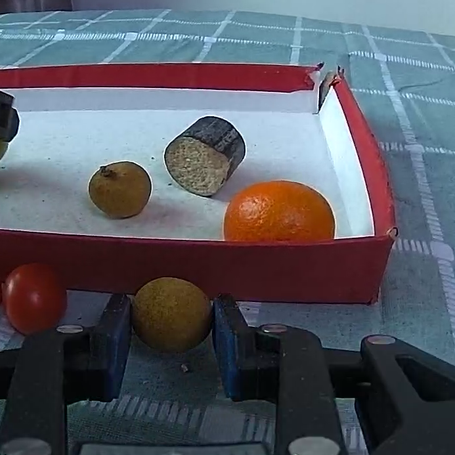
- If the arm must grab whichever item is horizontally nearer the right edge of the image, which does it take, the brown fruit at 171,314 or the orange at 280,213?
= the orange
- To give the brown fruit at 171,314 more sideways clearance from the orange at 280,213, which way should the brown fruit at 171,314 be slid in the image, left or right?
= left
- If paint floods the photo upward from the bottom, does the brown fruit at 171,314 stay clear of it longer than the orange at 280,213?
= no
